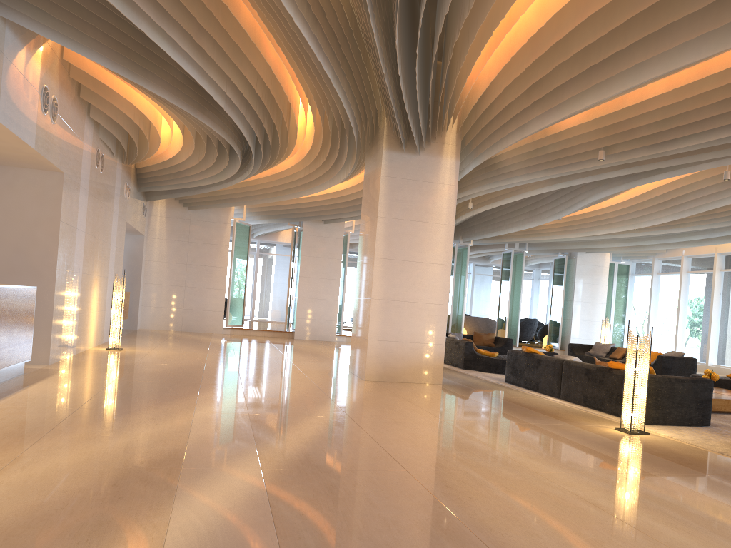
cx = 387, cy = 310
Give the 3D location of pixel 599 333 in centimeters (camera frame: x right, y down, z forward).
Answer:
(720, 78, 2150)

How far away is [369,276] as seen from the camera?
9834 mm

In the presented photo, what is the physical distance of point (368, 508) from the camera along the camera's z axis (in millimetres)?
3519

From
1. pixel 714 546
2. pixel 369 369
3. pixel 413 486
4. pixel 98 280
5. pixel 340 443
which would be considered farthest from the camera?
pixel 98 280

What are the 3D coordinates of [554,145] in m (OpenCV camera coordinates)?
(2.58, -2.55, 9.80)

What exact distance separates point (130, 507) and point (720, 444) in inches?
221

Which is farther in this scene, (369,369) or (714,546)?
(369,369)

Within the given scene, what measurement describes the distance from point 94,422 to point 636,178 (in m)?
9.06

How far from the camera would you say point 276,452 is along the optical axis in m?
4.66

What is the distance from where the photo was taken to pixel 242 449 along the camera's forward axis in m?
4.64

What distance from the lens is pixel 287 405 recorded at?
676 cm

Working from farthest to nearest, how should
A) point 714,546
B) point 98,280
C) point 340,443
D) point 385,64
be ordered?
point 98,280 > point 385,64 > point 340,443 > point 714,546

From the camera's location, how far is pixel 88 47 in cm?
666

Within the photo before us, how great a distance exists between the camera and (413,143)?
9719mm

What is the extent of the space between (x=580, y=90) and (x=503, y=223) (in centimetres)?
1074

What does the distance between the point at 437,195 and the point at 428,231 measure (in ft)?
1.88

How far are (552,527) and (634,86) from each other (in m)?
5.15

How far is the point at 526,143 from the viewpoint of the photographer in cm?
1009

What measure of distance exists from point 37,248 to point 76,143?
5.59 ft

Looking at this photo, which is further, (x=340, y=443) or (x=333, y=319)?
(x=333, y=319)

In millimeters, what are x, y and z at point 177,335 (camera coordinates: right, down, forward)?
(-5512, 643, 16614)

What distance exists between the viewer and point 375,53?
642cm

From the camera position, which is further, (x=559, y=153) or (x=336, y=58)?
(x=559, y=153)
